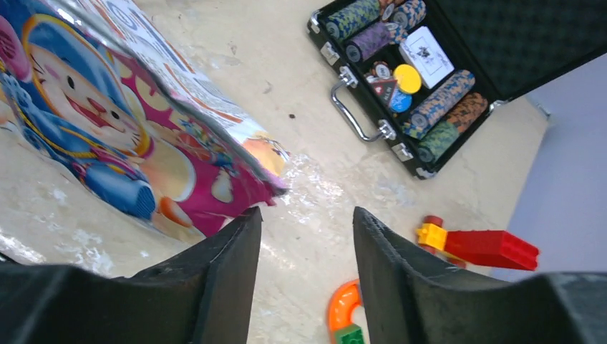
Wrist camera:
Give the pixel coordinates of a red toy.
(487,248)
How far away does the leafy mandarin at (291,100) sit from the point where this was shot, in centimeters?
Not in this picture
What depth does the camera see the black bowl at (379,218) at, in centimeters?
Black bowl not visible
